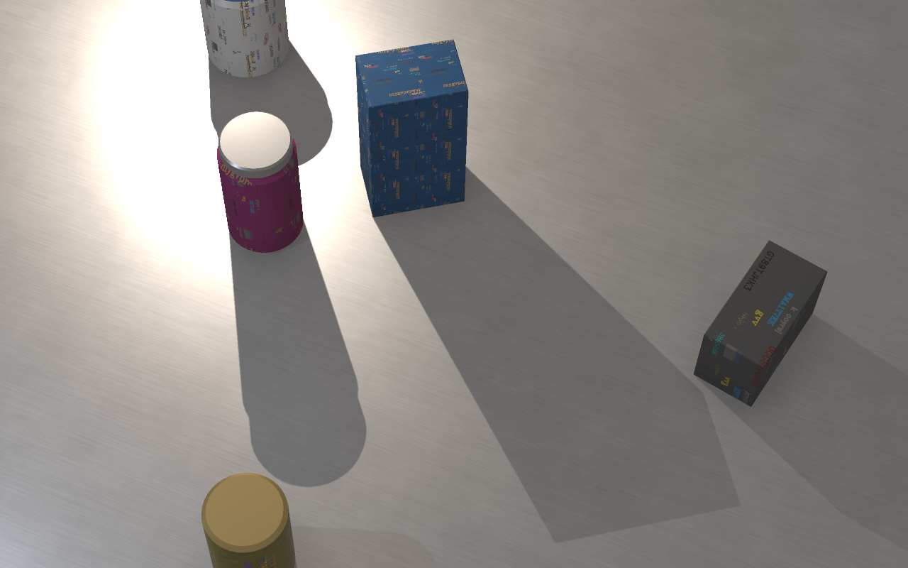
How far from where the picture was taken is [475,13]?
1.98 metres

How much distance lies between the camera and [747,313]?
169.6cm

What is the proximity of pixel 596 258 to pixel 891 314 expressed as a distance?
0.29 metres

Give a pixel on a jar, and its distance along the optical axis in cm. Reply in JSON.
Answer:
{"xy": [260, 182], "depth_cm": 170.8}

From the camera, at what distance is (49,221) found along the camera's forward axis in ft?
6.01

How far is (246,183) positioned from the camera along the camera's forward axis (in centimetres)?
170.9

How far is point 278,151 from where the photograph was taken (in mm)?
1705

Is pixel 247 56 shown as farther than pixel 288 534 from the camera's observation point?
Yes

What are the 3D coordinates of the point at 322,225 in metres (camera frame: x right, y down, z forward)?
(-0.132, -0.059, 1.833)

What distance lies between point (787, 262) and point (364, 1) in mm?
567

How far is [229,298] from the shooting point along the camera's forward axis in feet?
5.86

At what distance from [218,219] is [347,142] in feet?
0.53

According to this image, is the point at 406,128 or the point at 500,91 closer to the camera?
the point at 406,128

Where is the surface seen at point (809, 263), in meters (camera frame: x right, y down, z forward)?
(0.337, -0.019, 1.726)

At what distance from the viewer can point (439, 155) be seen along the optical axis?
1774 mm

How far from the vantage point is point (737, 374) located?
1.70 metres

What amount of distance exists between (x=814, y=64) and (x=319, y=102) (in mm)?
530

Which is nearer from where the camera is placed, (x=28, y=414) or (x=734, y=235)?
(x=28, y=414)
